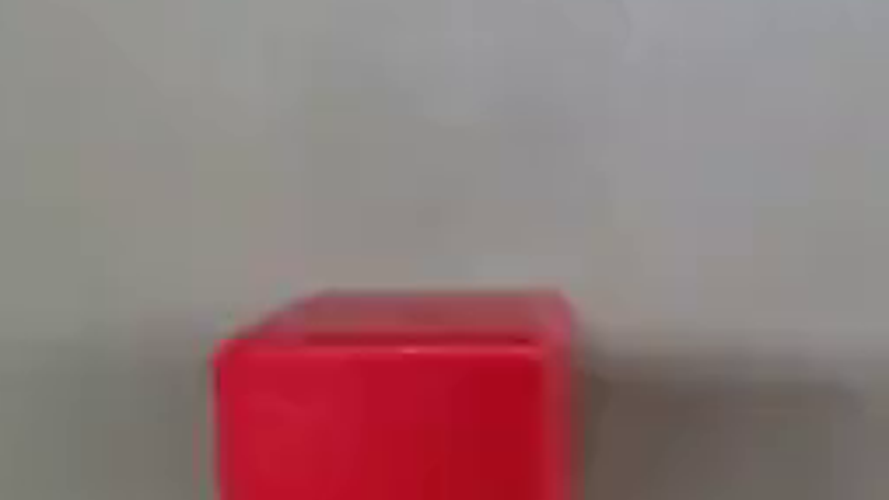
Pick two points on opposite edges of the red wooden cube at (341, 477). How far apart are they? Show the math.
Actual size: about 4.8 cm
Opposite edges: (218, 477), (565, 477)
Apparent size = 565 - 218 = 347 px
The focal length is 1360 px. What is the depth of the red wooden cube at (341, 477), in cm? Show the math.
Distance from the camera = focal length * actual size / apparent size = 1360 * 4.8 / 347 = 18.8 cm
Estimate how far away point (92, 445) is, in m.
0.247
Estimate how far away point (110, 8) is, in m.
0.242
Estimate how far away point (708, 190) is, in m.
0.240
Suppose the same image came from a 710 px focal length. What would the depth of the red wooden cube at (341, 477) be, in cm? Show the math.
Distance from the camera = focal length * actual size / apparent size = 710 * 4.8 / 347 = 9.8 cm
